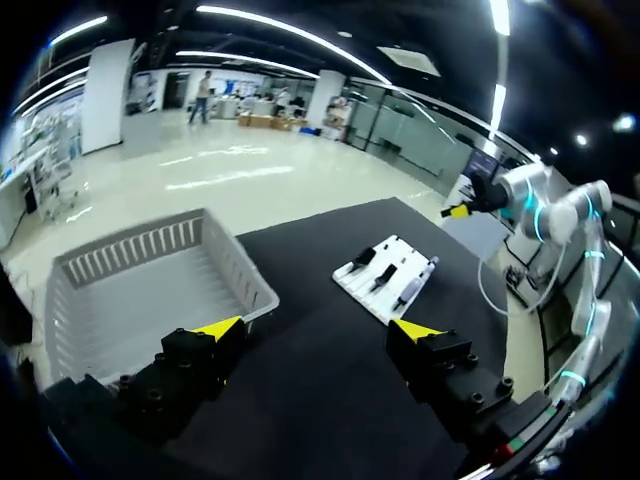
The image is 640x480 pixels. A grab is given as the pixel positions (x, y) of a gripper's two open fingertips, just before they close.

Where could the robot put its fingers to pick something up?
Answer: [[344, 259], [365, 277]]

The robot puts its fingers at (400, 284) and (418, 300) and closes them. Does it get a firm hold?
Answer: Yes

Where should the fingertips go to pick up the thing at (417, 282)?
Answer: [[398, 288], [414, 301]]

